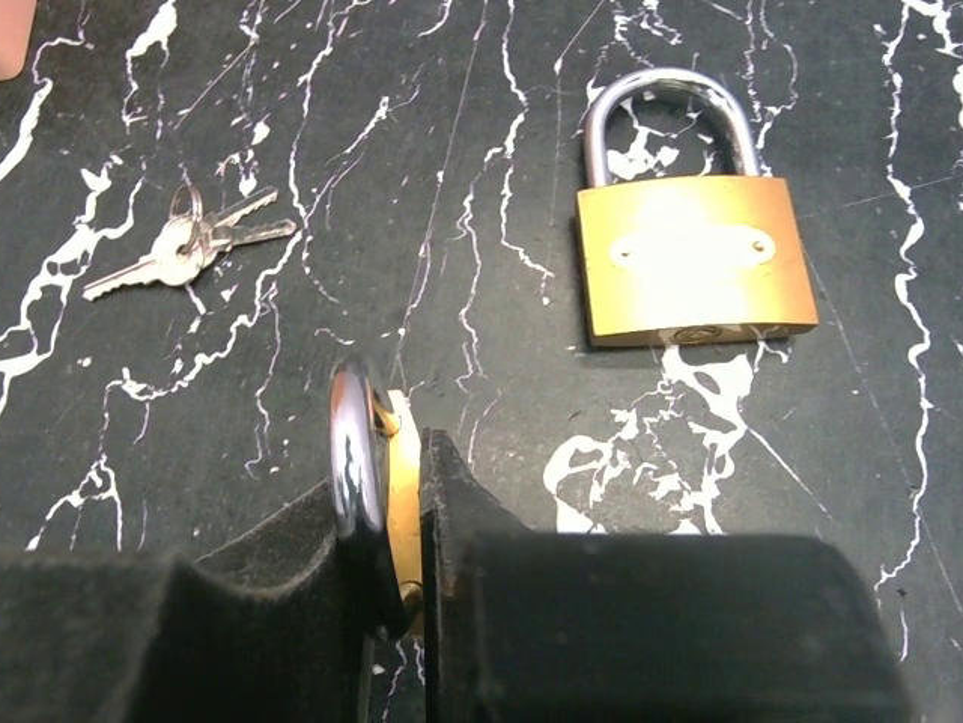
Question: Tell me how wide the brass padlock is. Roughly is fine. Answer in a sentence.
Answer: The true width of the brass padlock is 0.07 metres.

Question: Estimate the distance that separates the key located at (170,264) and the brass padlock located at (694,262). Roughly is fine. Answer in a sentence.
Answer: The key located at (170,264) and the brass padlock located at (694,262) sit about 0.17 metres from each other.

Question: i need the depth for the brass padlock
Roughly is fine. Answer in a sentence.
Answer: The brass padlock has a depth from the camera of 0.20 metres.

